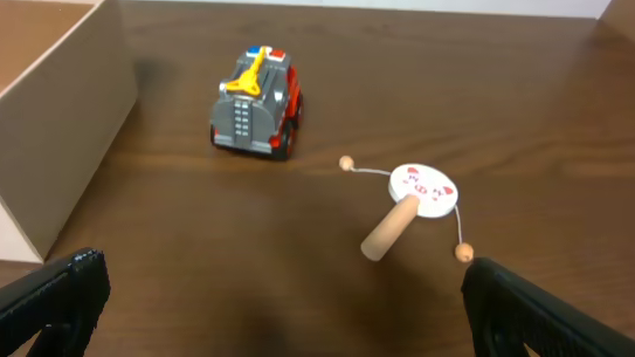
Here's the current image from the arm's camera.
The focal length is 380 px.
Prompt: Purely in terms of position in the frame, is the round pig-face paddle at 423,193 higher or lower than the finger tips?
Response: higher

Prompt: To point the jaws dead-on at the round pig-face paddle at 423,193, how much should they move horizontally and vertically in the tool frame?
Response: right by 10.2 centimeters, down by 7.6 centimeters

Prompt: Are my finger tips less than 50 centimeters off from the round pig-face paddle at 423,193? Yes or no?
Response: yes

